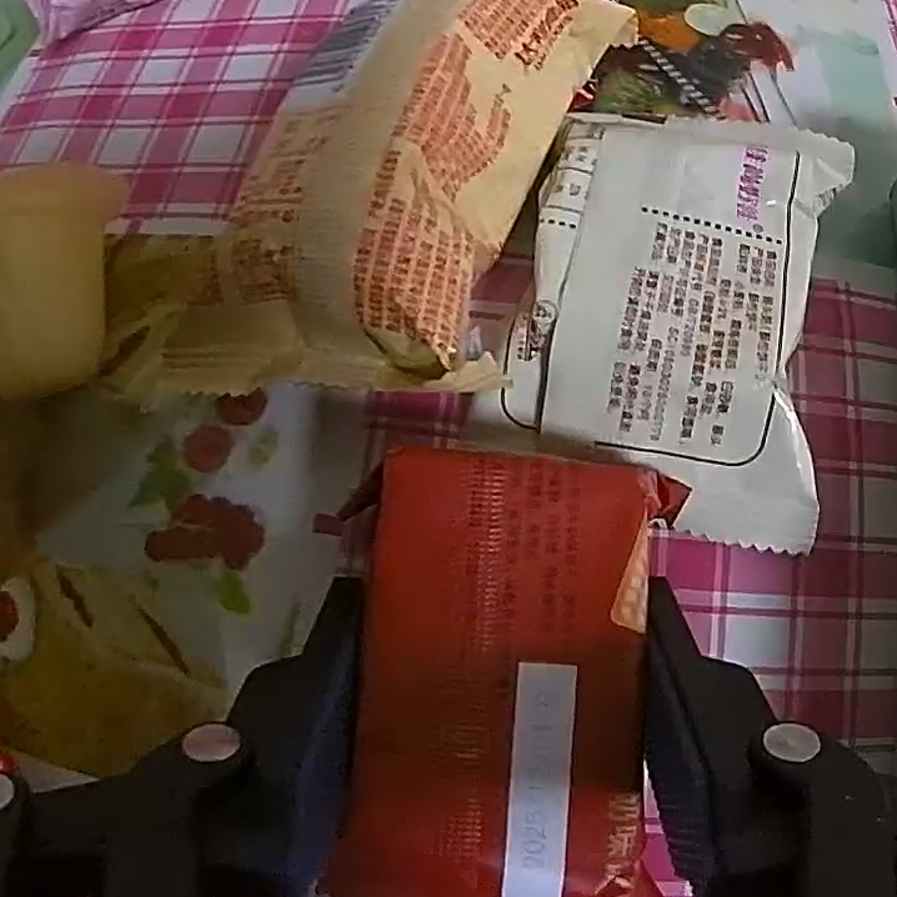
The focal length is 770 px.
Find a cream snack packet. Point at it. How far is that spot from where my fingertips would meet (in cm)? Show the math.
Where the fingertips would meet: at (497, 607), depth ≈ 12.9 cm
Cream snack packet: at (397, 161), depth ≈ 11.1 cm
Ahead = object depth - fingertip depth = 11.1 - 12.9 = -1.8 cm
Right of the fingertips ≈ -1.5 cm
Down from the fingertips ≈ -7.1 cm
Distance = sqrt(ahead^2 + right^2 + down^2) = sqrt((-1.8)^2 + (-1.5)^2 + (-7.1)^2) = 7.5 cm
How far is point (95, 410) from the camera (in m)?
0.14
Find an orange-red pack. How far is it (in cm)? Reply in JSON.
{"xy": [501, 659], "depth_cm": 9.9}
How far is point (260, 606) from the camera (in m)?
0.13
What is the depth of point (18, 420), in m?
0.14
